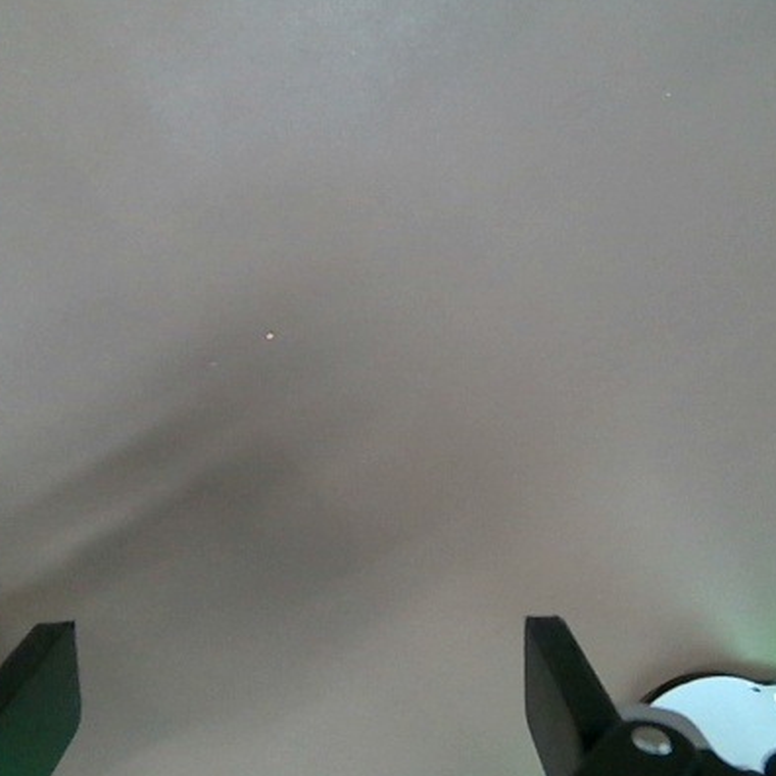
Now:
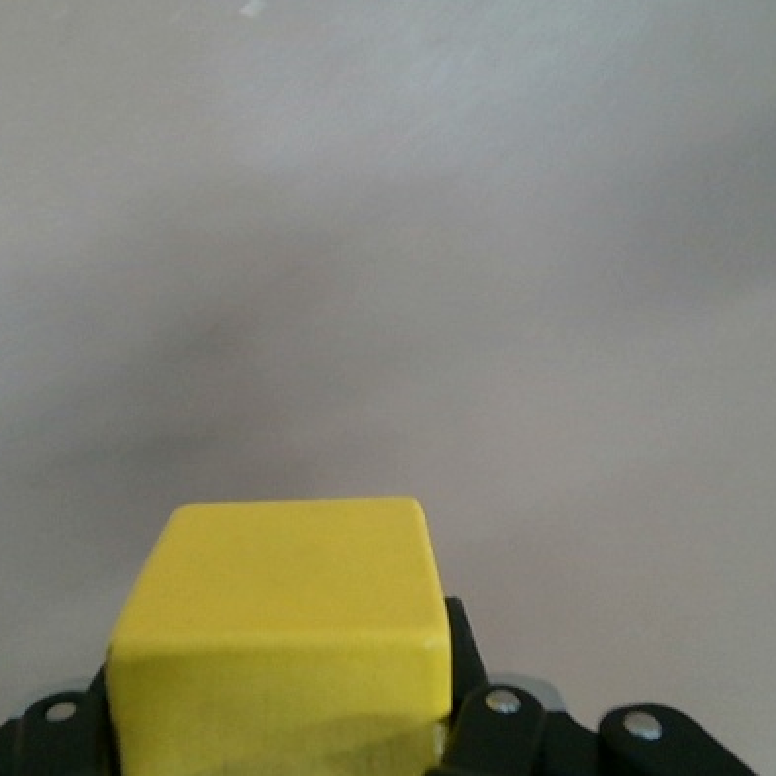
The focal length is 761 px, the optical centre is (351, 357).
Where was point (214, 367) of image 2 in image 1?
[116, 179]
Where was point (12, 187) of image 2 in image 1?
out of view
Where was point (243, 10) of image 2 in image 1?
out of view
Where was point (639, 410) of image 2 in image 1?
[415, 163]
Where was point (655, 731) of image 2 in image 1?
on the gripper
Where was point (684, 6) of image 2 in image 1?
out of view
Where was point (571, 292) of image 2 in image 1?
[348, 85]
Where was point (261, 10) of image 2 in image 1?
out of view
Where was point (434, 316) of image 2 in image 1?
[258, 118]
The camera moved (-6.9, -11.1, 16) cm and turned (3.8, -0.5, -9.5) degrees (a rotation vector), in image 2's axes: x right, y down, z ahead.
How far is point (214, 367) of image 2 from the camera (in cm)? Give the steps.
In image 1: (116, 179)
Lens distortion: small
Corrected for the turn = (116, 179) rotated by (-3.8, 0.5, 9.5) degrees = (154, 197)
Parallax in y = 197 − 367 = -170 px
Pixels from centre = 197 − 357 = -160 px
Depth = (focal length × move down − pixels from centre × move ahead) ÷ parallax = (761 × (-11.1) − (-160) × 16) ÷ (-170) = (-8447.1 − (-2560)) ÷ (-170) = -5887.1 ÷ (-170) = 34.6 cm
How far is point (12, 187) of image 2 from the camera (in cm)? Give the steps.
In image 1: out of view, so can't triangulate
Depth by eye ≈ 32.1 cm
